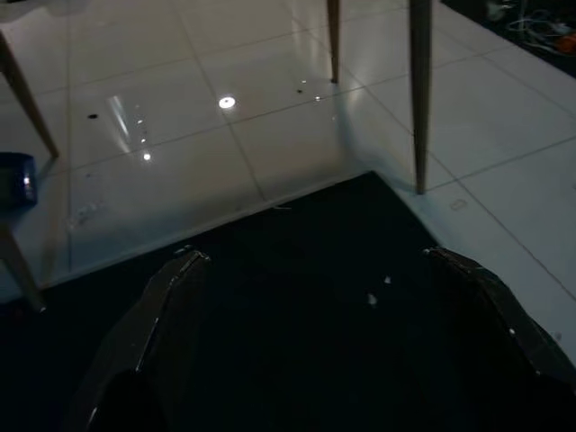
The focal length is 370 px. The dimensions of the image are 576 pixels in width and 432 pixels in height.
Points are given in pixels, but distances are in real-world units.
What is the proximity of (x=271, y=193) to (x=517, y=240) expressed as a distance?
667mm

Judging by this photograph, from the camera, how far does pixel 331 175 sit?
43.68 inches

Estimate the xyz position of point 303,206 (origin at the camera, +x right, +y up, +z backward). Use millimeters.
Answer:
(32, 28, -1035)

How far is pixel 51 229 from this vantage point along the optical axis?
40.58 inches

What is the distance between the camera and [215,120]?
1315 millimetres

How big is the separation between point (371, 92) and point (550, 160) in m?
0.629

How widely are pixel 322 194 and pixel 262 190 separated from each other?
0.178 metres

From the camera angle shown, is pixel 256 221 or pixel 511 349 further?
pixel 256 221

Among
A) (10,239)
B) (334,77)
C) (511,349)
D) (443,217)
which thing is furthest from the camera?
(334,77)

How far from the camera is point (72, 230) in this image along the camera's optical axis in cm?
102.5

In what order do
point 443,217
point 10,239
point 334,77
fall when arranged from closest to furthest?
point 10,239 → point 443,217 → point 334,77

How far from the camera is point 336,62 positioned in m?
1.346

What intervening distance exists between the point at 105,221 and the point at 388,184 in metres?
0.819

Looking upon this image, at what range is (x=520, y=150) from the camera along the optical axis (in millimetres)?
1140

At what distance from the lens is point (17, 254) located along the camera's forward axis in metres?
0.779

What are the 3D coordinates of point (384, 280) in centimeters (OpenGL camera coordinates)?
(22.2, -15.3, -88.3)

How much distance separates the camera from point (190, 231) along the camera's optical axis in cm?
100.0

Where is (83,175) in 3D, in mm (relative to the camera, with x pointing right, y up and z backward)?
(-667, 130, -1165)

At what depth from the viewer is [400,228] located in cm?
97.3

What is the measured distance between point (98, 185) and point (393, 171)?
2.979 ft

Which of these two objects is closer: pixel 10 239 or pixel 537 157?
pixel 10 239

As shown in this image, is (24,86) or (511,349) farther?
(24,86)

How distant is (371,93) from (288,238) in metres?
0.726
